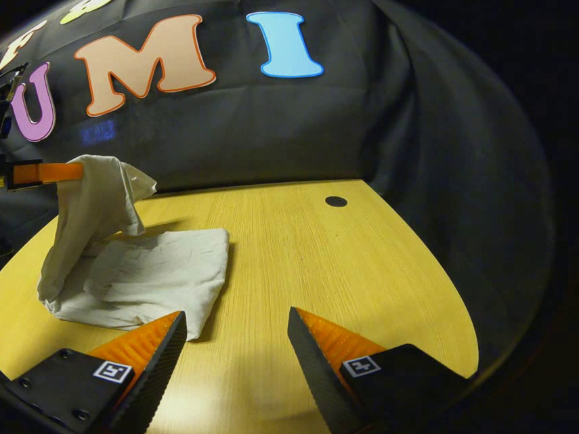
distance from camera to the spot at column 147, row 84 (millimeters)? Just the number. 365
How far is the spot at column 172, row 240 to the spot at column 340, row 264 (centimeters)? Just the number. 31.2
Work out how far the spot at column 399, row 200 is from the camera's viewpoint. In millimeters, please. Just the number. 703
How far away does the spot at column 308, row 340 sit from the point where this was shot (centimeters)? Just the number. 10.6
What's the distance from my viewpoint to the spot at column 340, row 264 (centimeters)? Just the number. 36.8
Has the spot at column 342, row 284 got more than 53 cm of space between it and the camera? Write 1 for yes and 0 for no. 0
